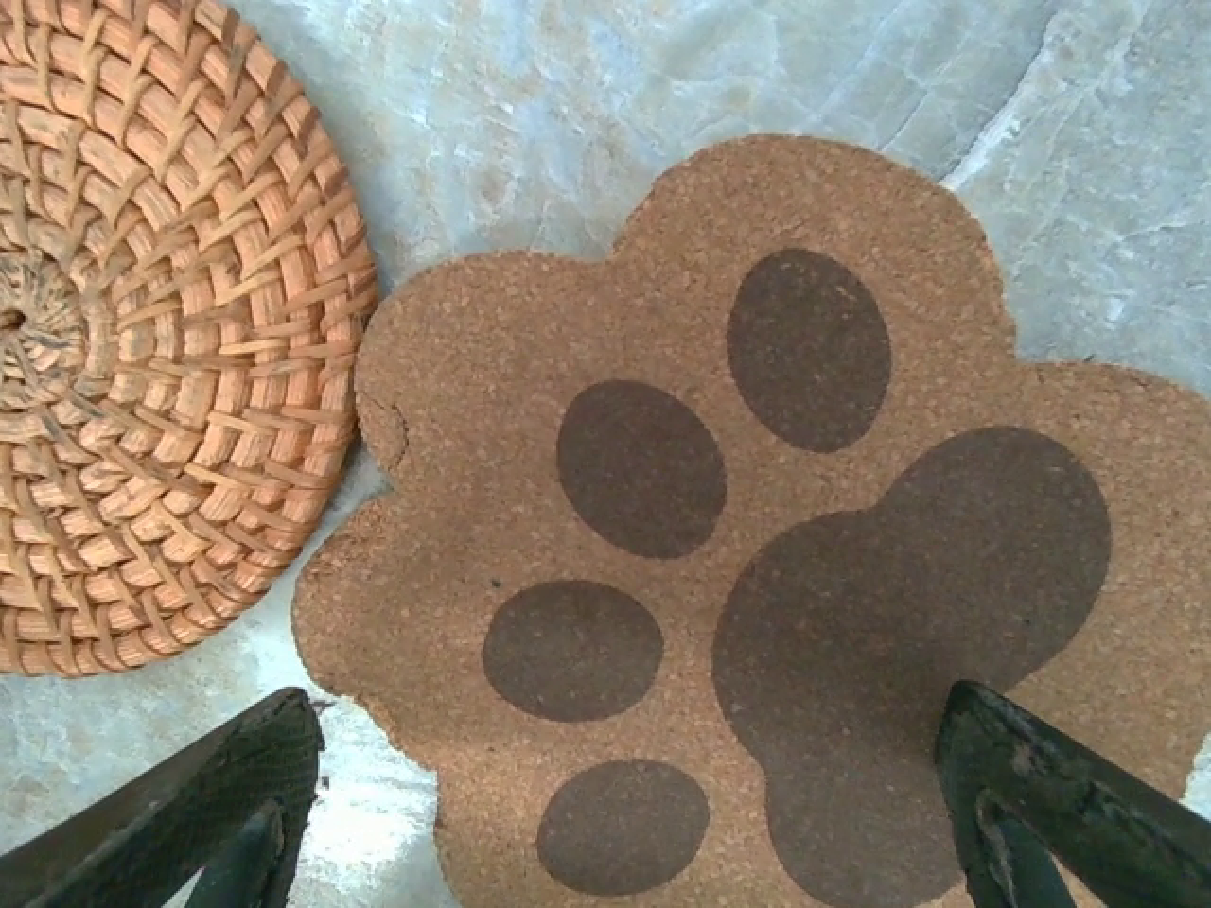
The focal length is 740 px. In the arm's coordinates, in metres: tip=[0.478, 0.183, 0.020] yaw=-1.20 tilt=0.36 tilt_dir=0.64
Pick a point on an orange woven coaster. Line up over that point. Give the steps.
Orange woven coaster: pixel (186, 269)
Where the gripper would land: (632, 706)
Offset right in the image ≈ -0.059 m
Offset up in the image ≈ 0.060 m
Image right, in the arm's axes = (cos(yaw), sin(yaw)) = (cos(-1.20), sin(-1.20)) = (0.362, -0.932)
Image up, in the arm's axes = (-sin(yaw), cos(yaw)) = (0.932, 0.362)
Move = offset right · image right + offset up · image up = -0.059 · (0.362, -0.932) + 0.060 · (0.932, 0.362) = (0.035, 0.077) m
Goal = tip + move = (0.478, 0.183) + (0.035, 0.077) = (0.513, 0.260) m
Length of the move = √(0.035² + 0.077²) = 0.085 m
Lined up before moving (within 0.02 m)? 0.085 ≥ 0.02, so no
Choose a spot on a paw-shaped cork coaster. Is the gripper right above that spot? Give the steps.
Paw-shaped cork coaster: pixel (742, 487)
Where the gripper would land: (632, 706)
Offset right in the image ≈ 0.014 m
Offset up in the image ≈ 0.031 m
Image right, in the arm's axes = (cos(yaw), sin(yaw)) = (cos(-1.20), sin(-1.20)) = (0.362, -0.932)
Image up, in the arm's axes = (-sin(yaw), cos(yaw)) = (0.932, 0.362)
Move = offset right · image right + offset up · image up = 0.014 · (0.362, -0.932) + 0.031 · (0.932, 0.362) = (0.034, -0.002) m
Goal = tip + move = (0.478, 0.183) + (0.034, -0.002) = (0.512, 0.181) m
Length of the move = √(0.034² + (-0.002)²) = 0.034 m
Lined up (within 0.02 m)? 0.034 ≥ 0.02, so no
